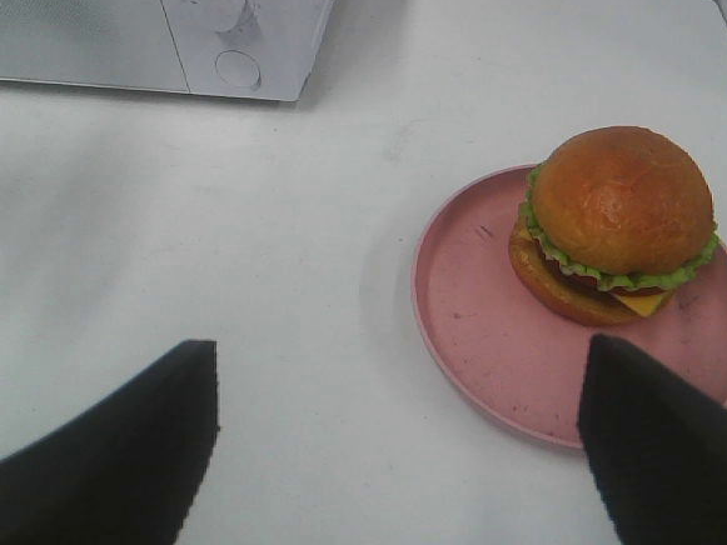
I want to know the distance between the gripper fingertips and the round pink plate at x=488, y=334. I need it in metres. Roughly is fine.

0.28 m

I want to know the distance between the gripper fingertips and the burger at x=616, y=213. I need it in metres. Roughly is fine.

0.26 m

